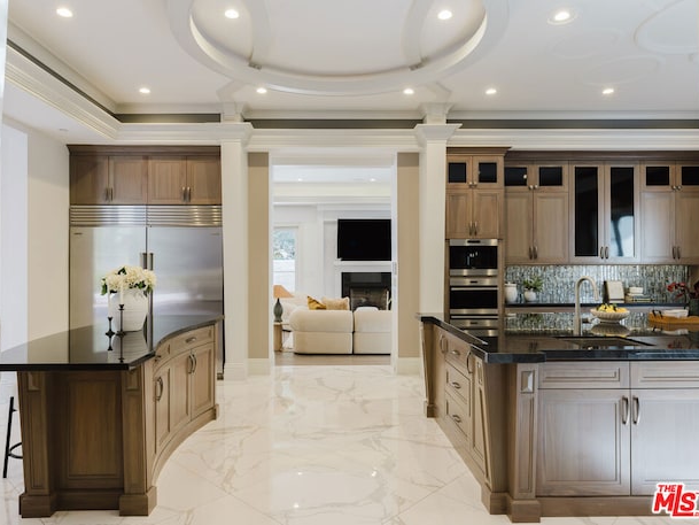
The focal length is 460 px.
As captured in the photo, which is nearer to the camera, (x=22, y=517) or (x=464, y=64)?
(x=22, y=517)

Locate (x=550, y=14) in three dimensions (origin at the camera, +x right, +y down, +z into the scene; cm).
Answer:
(141, -175, 326)

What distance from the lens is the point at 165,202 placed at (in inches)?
205

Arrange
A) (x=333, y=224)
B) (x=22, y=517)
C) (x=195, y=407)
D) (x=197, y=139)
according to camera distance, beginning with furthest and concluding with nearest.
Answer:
(x=333, y=224)
(x=197, y=139)
(x=195, y=407)
(x=22, y=517)

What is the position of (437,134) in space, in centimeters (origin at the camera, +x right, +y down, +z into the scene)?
(97, -140, 507)

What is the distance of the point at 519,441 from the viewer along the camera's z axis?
2.31m

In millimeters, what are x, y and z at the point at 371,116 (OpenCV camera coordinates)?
(249, -1674, 5292)

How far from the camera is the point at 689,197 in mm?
5516

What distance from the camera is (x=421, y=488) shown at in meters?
2.72

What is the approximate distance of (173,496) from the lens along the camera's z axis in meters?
2.61

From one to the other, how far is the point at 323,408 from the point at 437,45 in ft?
11.0

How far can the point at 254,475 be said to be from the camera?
2896mm

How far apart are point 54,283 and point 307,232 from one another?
5.89 metres

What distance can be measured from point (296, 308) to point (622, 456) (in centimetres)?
546

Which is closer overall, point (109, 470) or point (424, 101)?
point (109, 470)

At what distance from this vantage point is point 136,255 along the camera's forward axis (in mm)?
5203

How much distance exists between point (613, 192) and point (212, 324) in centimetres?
478

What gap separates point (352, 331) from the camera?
6509 millimetres

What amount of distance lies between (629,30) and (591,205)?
238 cm

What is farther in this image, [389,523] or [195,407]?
[195,407]

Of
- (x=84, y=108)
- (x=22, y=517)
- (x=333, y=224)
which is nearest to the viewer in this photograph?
(x=22, y=517)

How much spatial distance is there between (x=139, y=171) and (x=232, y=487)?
3829mm

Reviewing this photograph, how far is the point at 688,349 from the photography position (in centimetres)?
233
